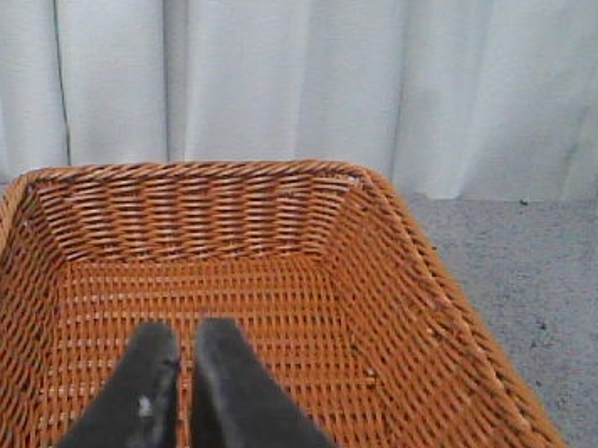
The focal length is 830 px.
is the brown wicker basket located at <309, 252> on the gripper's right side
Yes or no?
Yes.
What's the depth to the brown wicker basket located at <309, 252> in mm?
543 mm.
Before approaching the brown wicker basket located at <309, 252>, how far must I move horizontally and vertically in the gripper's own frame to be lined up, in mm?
Right 89 mm / down 160 mm.
